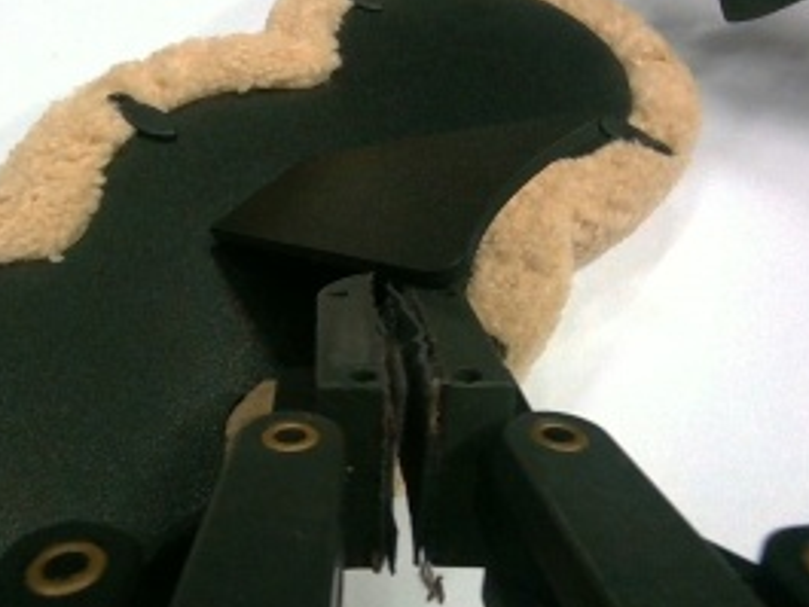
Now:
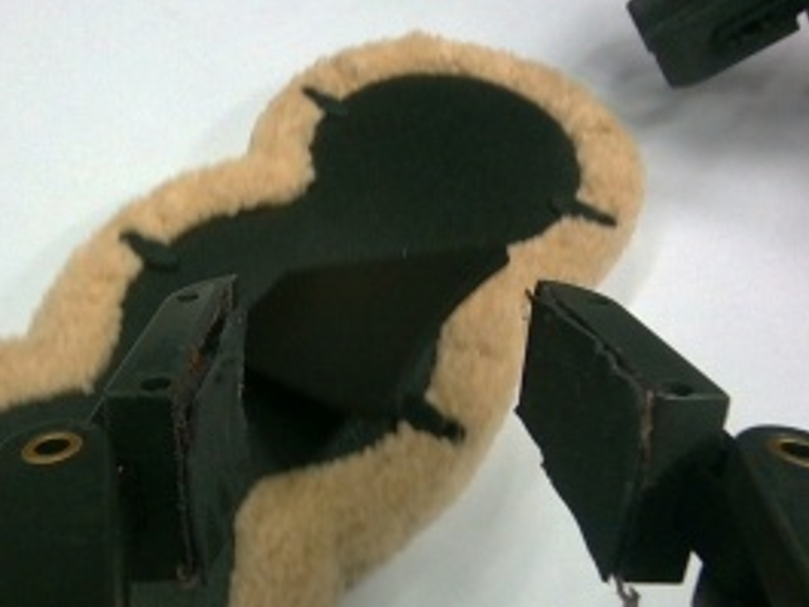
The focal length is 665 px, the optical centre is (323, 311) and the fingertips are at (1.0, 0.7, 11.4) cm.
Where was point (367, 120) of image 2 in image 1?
[401, 16]
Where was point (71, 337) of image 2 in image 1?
[41, 198]
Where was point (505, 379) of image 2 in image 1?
[553, 298]
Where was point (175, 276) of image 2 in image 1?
[170, 146]
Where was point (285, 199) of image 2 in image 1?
[305, 82]
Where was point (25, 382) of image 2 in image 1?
out of view
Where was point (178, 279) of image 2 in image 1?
[172, 150]
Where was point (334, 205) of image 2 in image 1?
[360, 95]
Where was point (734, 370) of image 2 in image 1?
[776, 330]
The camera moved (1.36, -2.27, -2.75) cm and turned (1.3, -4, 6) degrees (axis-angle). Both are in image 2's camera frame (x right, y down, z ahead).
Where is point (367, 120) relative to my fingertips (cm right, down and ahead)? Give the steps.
Match in image 1: (401, 16)
Lens distortion: small
Corrected for the turn = (401, 16) rotated by (-1.3, 4, -6) degrees = (417, 22)
Shift in y = 22 - 120 = -98 px
Pixels from centre = 22 - 311 = -289 px
Depth = (focal length × move down - pixels from centre × move ahead) / shift = (665 × (-2.27) - (-289) × (-2.75)) / (-98) = (-1509.55 - 794.75) / (-98) = -2304.3 / (-98) = 23.5 cm
Right of the camera = (x - centre x) × depth / focal length = (367 - 323) × 23.5 / 665 = 1.6 cm
Down from the camera = (y - centre y) × depth / focal length = (120 - 311) × 23.5 / 665 = -6.7 cm
From the fingertips = (right, down, depth) - fingertips = (1.6, -6.7, 23.5) - (1.0, 0.7, 11.4) = (0.6, -7.4, 12.1) cm
Between the fingers? no
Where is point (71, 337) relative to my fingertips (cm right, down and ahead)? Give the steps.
Match in image 1: (41, 198)
Lens distortion: small
Corrected for the turn = (41, 198) rotated by (-1.3, 4, -6) degrees = (86, 243)
Shift in y = 243 - 337 = -94 px
Pixels from centre = 243 - 311 = -68 px
Depth = (focal length × move down - pixels from centre × move ahead) / shift = (665 × (-2.27) - (-68) × (-2.75)) / (-94) = (-1509.55 - 187) / (-94) = -1696.55 / (-94) = 18.0 cm
Right of the camera = (x - centre x) × depth / focal length = (71 - 323) × 18.0 / 665 = -6.8 cm
Down from the camera = (y - centre y) × depth / focal length = (337 - 311) × 18.0 / 665 = 0.7 cm
From the fingertips = (right, down, depth) - fingertips = (-6.8, 0.7, 18.0) - (1.0, 0.7, 11.4) = (-7.8, 0.0, 6.6) cm
Between the fingers? no
